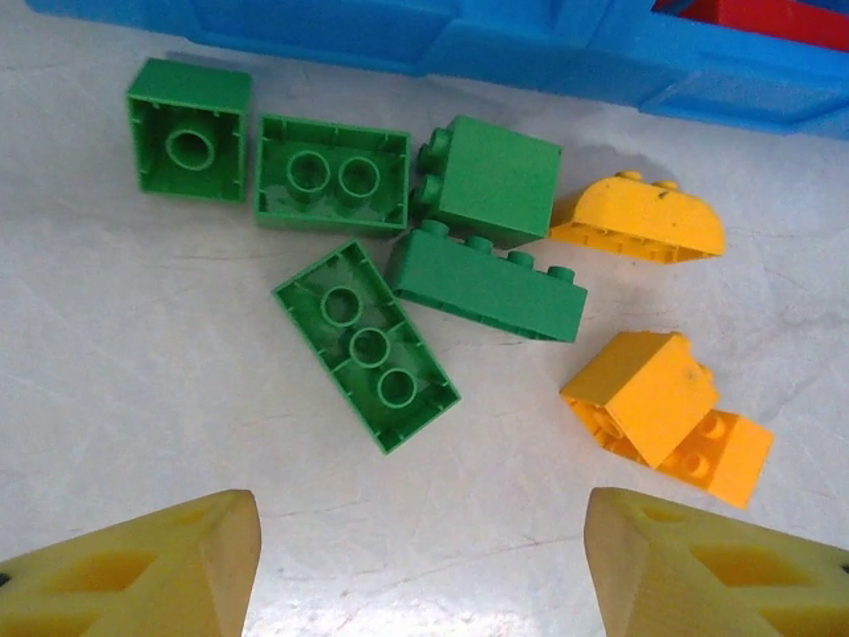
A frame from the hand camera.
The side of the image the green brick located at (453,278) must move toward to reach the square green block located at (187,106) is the left.
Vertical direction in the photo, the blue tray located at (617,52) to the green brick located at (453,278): down.
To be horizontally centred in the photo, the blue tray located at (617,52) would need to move left.
